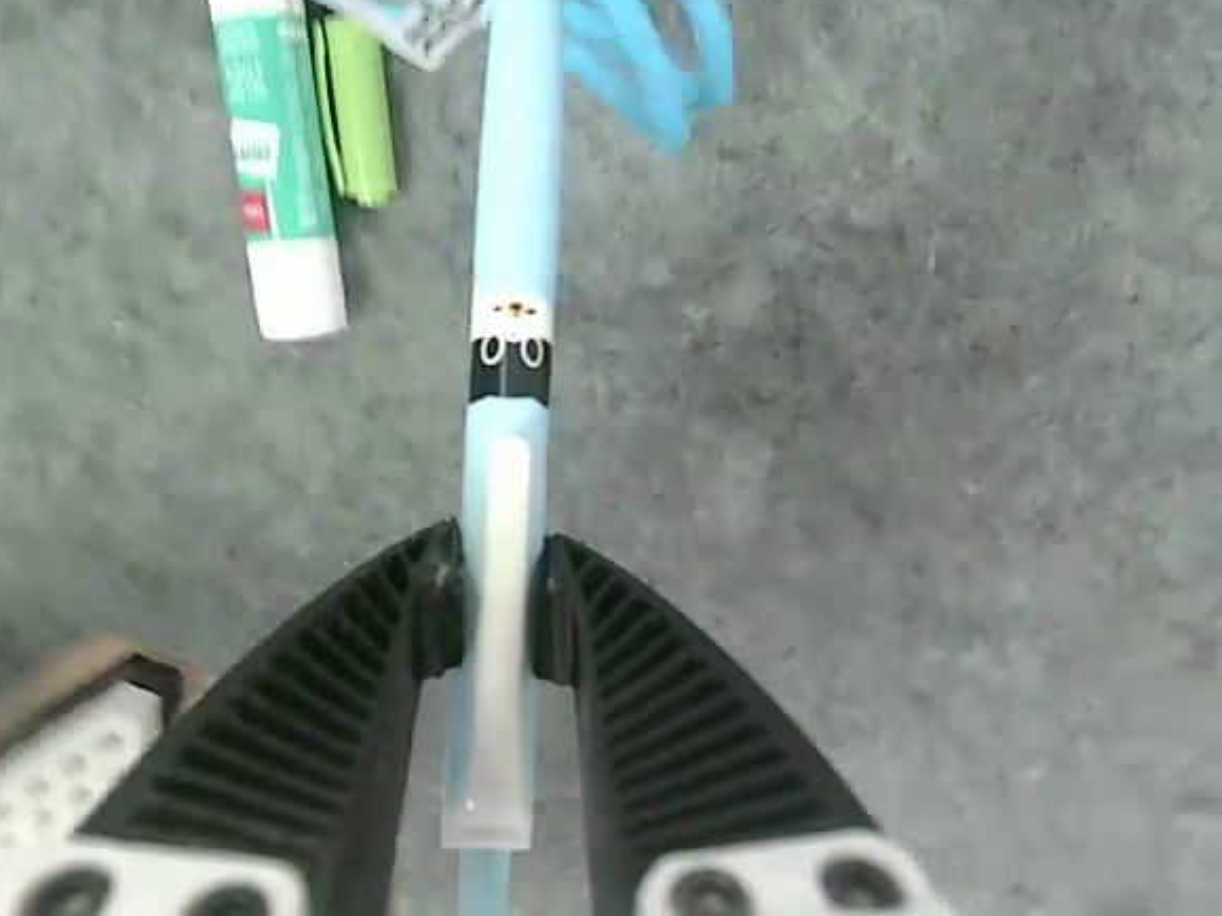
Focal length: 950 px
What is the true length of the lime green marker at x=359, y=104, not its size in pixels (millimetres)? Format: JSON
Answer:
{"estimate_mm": 42}
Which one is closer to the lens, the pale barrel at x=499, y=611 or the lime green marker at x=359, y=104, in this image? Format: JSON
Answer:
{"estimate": "pale barrel"}
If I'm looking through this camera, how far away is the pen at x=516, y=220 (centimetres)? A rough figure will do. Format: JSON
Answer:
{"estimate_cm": 14}
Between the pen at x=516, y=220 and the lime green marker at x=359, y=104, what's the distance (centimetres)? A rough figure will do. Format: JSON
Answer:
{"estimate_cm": 10}
